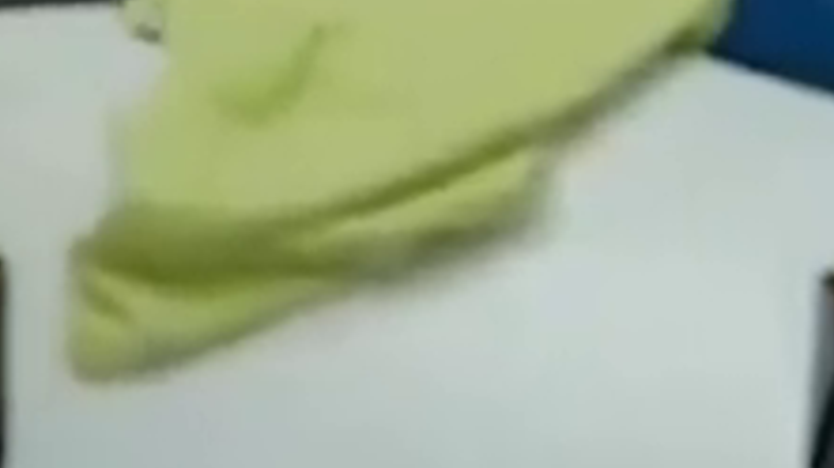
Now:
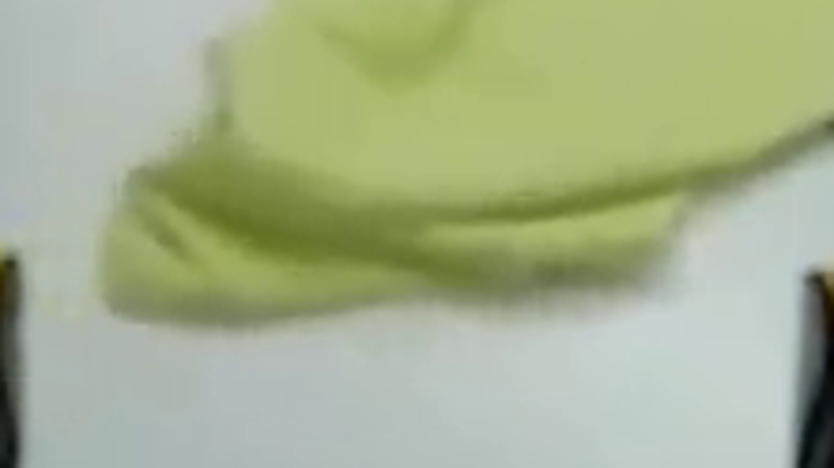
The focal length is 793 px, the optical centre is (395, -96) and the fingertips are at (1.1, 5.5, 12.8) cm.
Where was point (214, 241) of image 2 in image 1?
[143, 296]
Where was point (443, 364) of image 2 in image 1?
[352, 348]
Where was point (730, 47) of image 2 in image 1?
[563, 5]
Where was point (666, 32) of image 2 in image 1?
[503, 9]
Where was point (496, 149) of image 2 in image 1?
[360, 151]
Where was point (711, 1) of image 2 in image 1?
out of view
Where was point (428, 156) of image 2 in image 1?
[302, 173]
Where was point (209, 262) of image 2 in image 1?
[143, 316]
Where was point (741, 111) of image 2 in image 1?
[576, 57]
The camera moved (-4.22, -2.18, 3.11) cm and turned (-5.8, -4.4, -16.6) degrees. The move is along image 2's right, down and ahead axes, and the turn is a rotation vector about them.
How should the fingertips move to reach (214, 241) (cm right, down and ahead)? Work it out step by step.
In image 1: (143, 296)
Lens distortion: too large to triangulate
Estimated depth ≈ 22.5 cm
Right of the camera ≈ -5.6 cm
Down from the camera ≈ 10.4 cm
From the fingertips = (right, down, depth) − fingertips = (-5.6, 10.4, 22.5) − (1.1, 5.5, 12.8) = (-6.7, 4.9, 9.7) cm
If I closed now, would that point be between the fingertips? no
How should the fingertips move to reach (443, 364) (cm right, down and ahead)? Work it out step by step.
In image 1: (352, 348)
Lens distortion: large, but it mostly cancels out here
Without the rotation = (352, 348) rotated by (5.8, 4.4, 16.6) degrees = (306, 226)
Shift in y = 226 − 364 = -138 px
Pixels from centre = 226 − (-96) = 322 px
Depth = (focal length × move down − pixels from centre × move ahead) / shift = (793 × (-2.18) − 322 × 3.11) / (-138) = (-1728.74 − 1001.42) / (-138) = -2730.16 / (-138) = 19.8 cm
Right of the camera ≈ 1.4 cm
Down from the camera ≈ 13.1 cm
From the fingertips = (right, down, depth) − fingertips = (1.4, 13.1, 19.8) − (1.1, 5.5, 12.8) = (0.3, 7.6, 7.0) cm
If I closed now, would that point be between the fingertips? no
